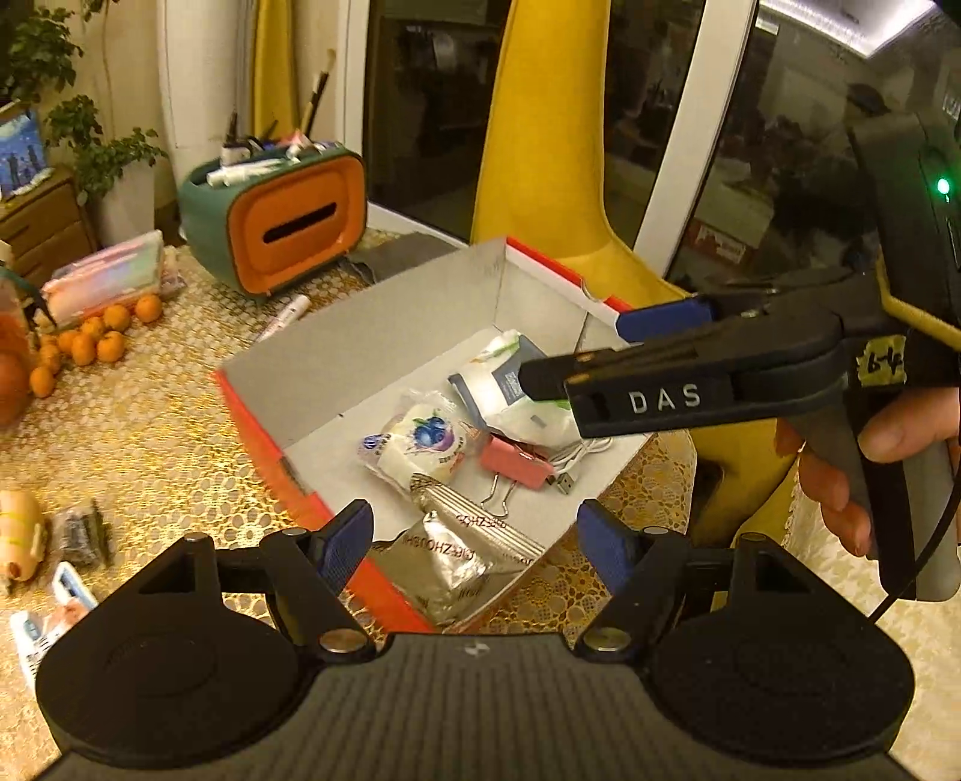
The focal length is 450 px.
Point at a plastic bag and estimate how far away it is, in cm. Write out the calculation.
Pixel: (428, 440)
Edge pixels: (393, 418), (451, 475)
Size in the image = sqrt((451 - 393)**2 + (475 - 418)**2) = 81 px
Real size ~ 5.8 cm
Depth = focal length * real size / size in the image = 450 * 5.8 / 81 = 32.2 cm
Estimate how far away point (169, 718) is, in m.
0.035
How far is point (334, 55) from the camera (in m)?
1.120
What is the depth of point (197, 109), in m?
1.069
